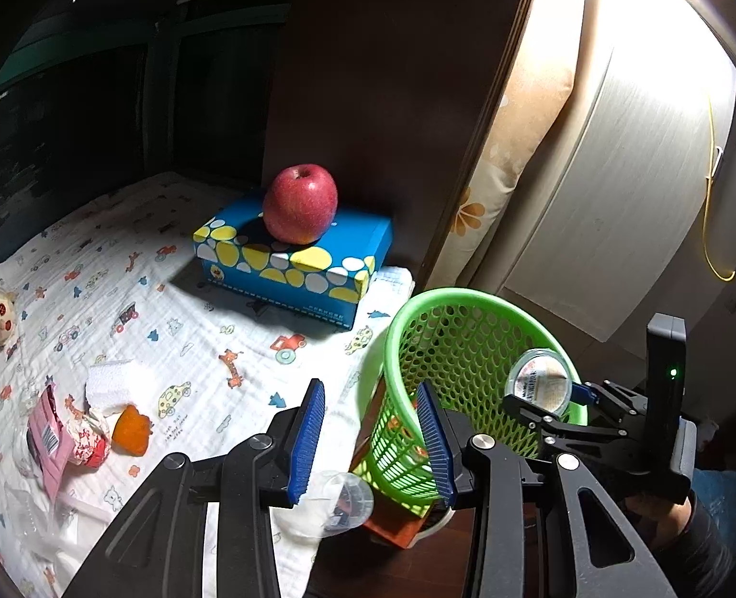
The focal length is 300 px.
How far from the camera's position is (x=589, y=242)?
0.506 meters

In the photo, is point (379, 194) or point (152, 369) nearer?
point (152, 369)

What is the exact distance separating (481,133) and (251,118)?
46.2 cm

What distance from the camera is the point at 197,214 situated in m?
0.495

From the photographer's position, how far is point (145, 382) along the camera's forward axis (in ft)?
0.804

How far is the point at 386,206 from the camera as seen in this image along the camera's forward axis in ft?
1.336

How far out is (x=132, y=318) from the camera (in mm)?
296

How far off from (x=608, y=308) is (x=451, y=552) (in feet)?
2.609

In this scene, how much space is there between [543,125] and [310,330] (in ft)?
2.050

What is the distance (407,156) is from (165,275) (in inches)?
15.06

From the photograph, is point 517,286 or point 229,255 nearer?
point 229,255

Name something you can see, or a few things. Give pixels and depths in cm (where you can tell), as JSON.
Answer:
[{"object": "wrappers", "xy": [68, 438]}, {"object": "cloth", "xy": [187, 323], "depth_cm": 31.4}]

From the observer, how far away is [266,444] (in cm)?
7.4

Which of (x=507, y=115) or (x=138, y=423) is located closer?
(x=138, y=423)

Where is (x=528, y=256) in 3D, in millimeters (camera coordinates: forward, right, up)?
(595, 364, 100)

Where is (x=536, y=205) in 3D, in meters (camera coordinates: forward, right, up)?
(0.571, 0.383, 0.219)

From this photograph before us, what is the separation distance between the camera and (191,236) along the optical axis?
0.440m

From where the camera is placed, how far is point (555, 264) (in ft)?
1.883
